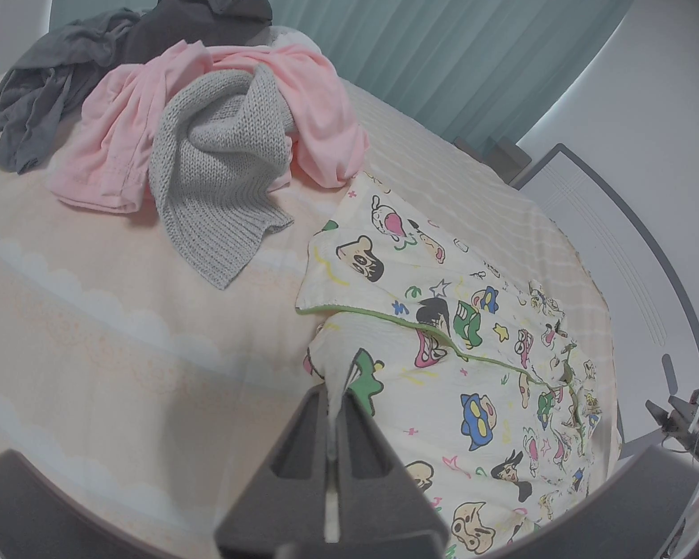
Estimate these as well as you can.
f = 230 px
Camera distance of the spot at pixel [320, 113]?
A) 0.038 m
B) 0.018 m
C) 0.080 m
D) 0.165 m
D)
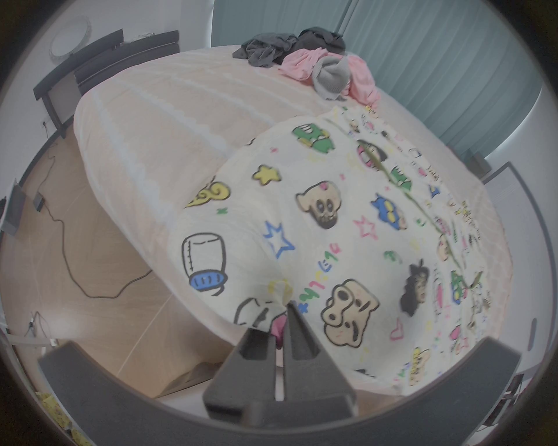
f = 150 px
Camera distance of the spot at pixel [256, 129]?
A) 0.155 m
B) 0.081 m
A)
